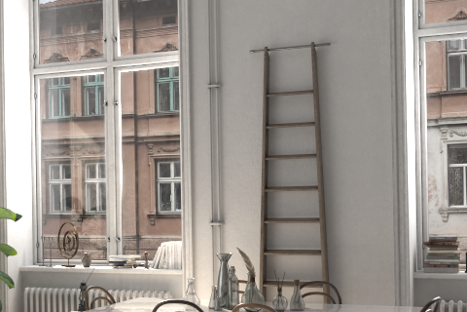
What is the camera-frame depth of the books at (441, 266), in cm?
682.0
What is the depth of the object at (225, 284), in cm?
624.3
